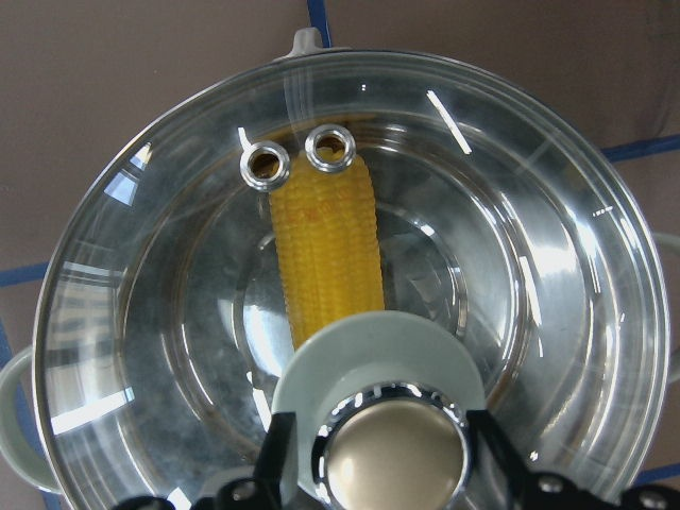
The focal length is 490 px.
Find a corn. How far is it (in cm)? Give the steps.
Location: (322, 211)
Edges: (278, 253), (377, 238)
Span in the image = √((377 - 278)² + (253 - 238)²) = 100 px
True span ≈ 4.9 cm
Depth = focal length · true span / span in the image = 490 · 4.9 / 100 = 24.0 cm
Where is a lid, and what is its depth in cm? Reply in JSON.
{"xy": [513, 236], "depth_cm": 25.2}
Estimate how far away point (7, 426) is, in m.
0.199
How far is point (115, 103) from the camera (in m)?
0.295
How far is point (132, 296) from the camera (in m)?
0.208
